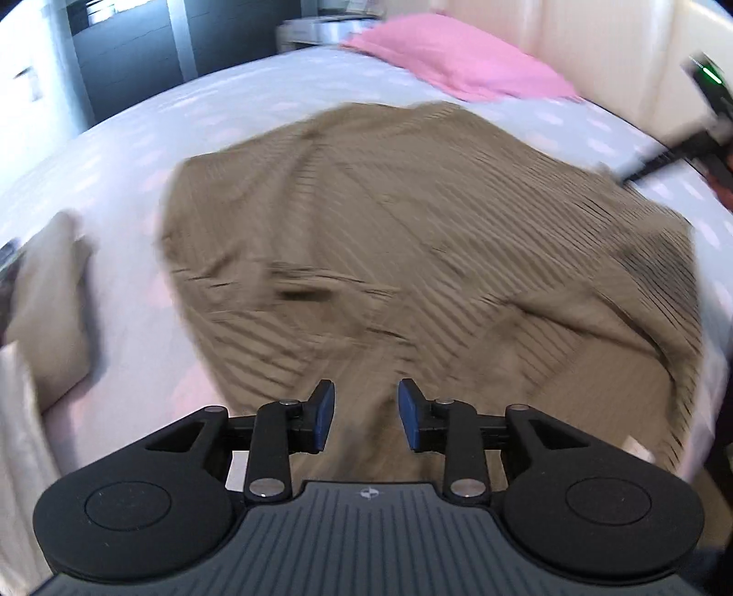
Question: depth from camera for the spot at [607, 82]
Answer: 698 mm.

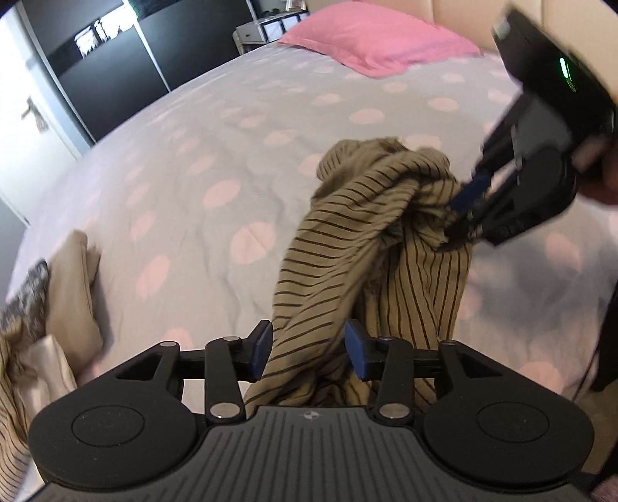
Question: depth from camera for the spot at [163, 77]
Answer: 1716 mm.

